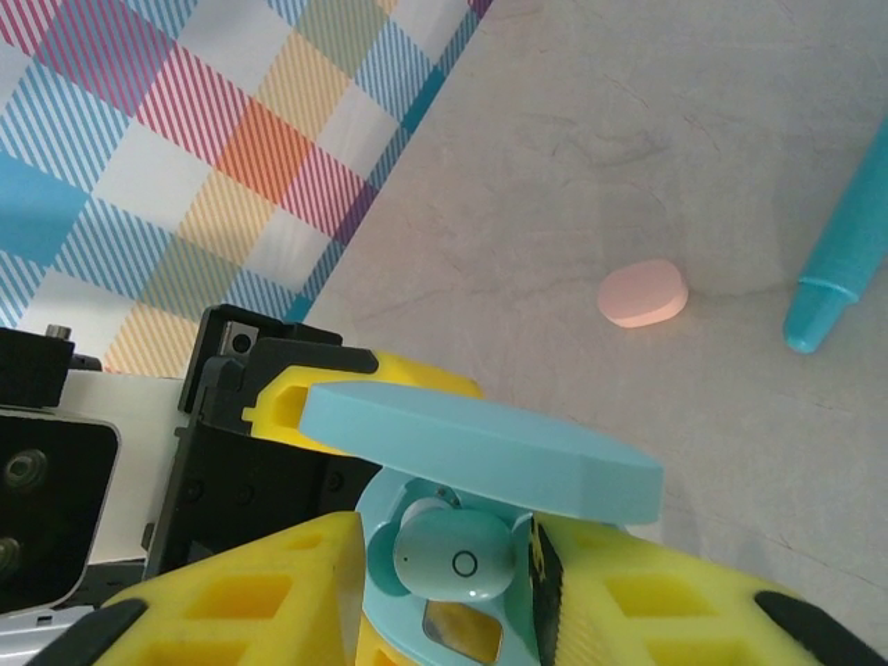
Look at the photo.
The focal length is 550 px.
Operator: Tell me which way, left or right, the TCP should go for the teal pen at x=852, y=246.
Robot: Right, judging by the image.
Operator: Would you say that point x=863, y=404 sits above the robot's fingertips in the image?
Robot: Yes.
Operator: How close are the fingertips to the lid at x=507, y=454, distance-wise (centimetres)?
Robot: It measures 2.8cm.
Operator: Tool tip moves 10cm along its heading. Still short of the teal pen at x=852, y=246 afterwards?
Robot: Yes
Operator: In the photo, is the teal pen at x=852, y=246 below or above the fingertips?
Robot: The teal pen at x=852, y=246 appears above the fingertips in the photo.
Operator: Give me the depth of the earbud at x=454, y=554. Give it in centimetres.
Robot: Roughly 9.3cm from the viewpoint.
